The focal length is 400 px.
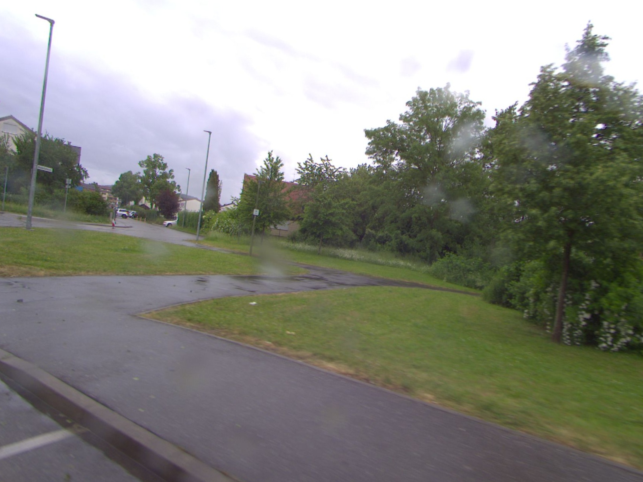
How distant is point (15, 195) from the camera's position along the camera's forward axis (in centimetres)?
4518

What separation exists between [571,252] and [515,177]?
220 cm

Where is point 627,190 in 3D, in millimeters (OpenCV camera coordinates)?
(6679, -1060, 8364)

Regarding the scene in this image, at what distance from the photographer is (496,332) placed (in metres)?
9.16

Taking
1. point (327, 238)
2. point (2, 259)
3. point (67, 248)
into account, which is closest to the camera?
point (2, 259)

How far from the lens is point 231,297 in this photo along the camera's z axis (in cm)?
891

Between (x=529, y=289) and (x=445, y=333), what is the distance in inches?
202

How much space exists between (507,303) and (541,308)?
6.37 m

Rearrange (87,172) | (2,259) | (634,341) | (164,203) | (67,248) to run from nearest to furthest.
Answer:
1. (634,341)
2. (2,259)
3. (67,248)
4. (87,172)
5. (164,203)

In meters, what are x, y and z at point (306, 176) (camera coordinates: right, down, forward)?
(-1.81, -7.54, 48.36)

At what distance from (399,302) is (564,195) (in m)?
5.41

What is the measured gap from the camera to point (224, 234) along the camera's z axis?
3447 centimetres

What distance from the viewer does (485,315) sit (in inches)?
456

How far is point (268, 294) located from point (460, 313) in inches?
217

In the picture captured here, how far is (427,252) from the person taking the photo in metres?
38.7

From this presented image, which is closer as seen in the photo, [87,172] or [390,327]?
[390,327]

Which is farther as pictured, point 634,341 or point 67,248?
point 67,248

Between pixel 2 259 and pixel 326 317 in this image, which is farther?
pixel 2 259

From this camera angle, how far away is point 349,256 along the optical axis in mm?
31350

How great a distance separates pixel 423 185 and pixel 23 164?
40902 millimetres

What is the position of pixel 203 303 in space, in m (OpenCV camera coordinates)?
(-2.34, 1.20, 8.01)

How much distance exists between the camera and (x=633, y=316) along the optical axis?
839cm

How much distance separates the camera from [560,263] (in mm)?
9820
